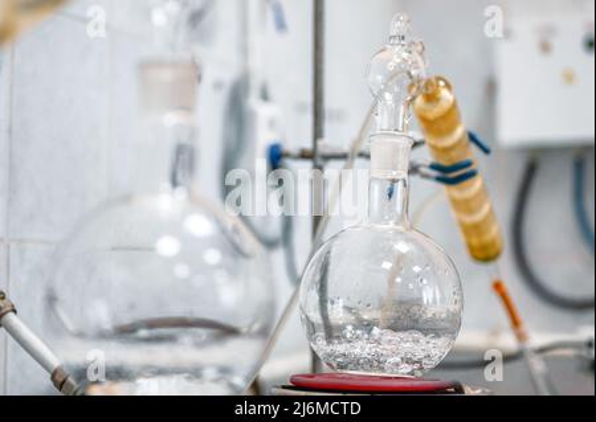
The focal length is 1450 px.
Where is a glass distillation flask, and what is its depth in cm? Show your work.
Location: (383, 254)
Edge pixels: (378, 373), (399, 16)
Size in the image = √((399 - 378)² + (373 - 16)²) = 358 px
Real size ≈ 28.2 cm
Depth = focal length × real size / size in the image = 1450 × 28.2 / 358 = 114.2 cm
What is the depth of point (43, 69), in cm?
164.5
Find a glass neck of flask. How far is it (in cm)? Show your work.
Location: (390, 180)
Edge pixels: (388, 225), (391, 134)
Size in the image = √((391 - 388)² + (225 - 134)²) = 91 px
Real size ≈ 7.4 cm
Depth = focal length × real size / size in the image = 1450 × 7.4 / 91 = 117.9 cm
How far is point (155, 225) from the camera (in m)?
1.079
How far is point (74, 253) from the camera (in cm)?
111.7
